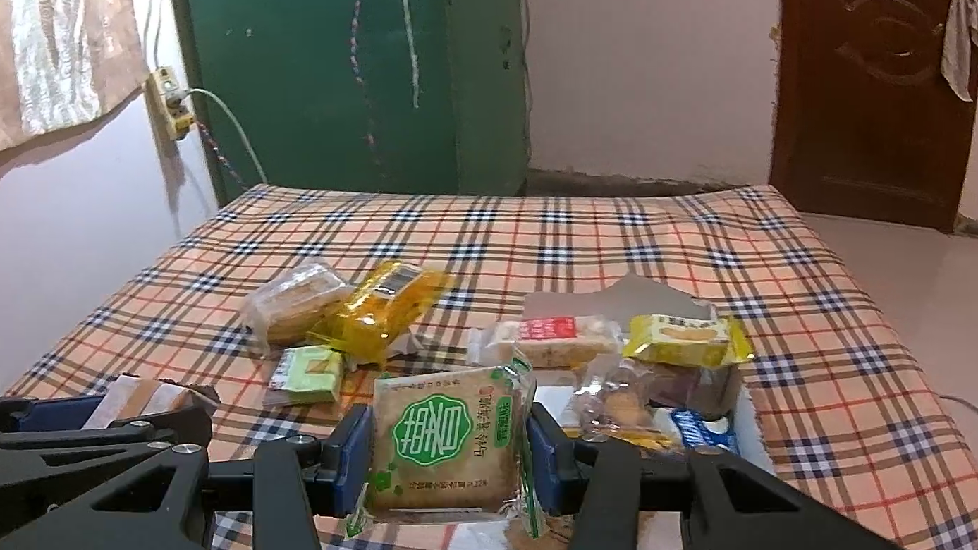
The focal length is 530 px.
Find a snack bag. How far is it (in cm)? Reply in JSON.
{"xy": [396, 291], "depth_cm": 39.4}
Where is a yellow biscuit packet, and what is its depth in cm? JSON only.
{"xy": [658, 339], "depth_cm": 32.6}
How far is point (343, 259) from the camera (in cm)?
59.0
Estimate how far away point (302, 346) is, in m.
0.435
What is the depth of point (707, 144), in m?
1.515
